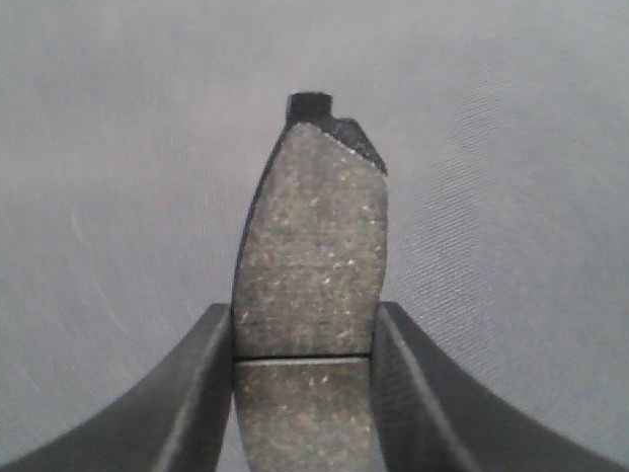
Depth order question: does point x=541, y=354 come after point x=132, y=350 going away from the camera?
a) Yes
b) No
a
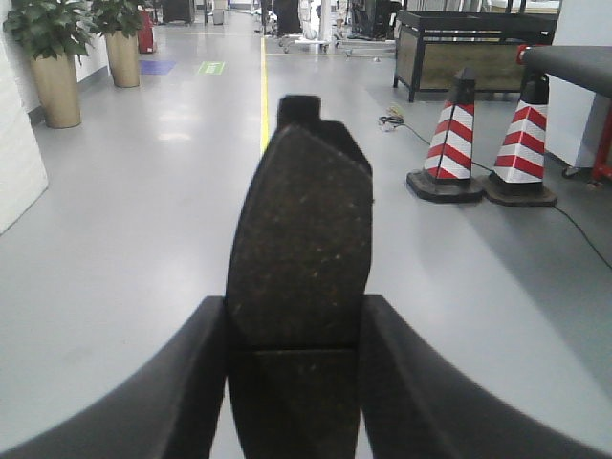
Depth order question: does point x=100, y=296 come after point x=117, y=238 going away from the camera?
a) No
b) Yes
a
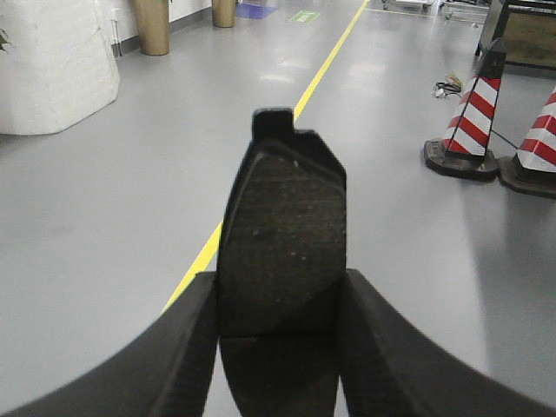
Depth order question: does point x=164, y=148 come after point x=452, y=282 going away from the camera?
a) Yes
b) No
a
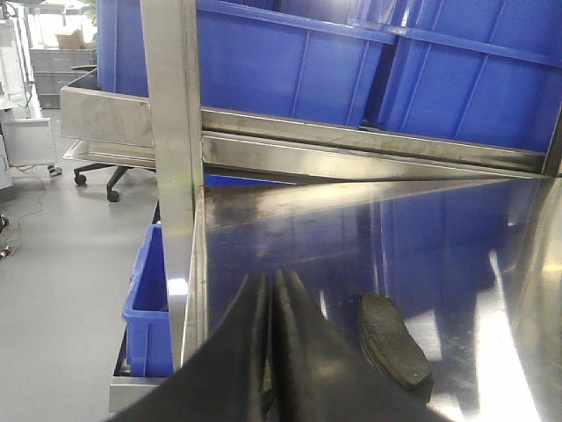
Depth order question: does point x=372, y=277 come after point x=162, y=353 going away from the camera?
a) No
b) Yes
a
